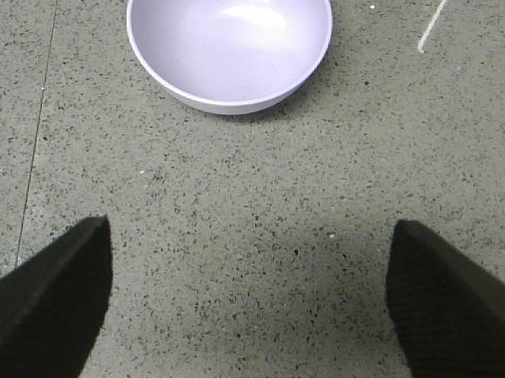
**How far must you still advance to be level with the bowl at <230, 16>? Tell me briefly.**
It's 0.281 meters.

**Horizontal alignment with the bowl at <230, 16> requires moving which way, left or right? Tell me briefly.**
Left for the bowl at <230, 16>.

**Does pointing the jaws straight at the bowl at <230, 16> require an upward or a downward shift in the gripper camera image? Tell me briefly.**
Up from the camera's view.

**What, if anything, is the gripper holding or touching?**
Nothing

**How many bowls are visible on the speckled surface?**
One bowl

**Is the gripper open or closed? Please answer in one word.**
Open

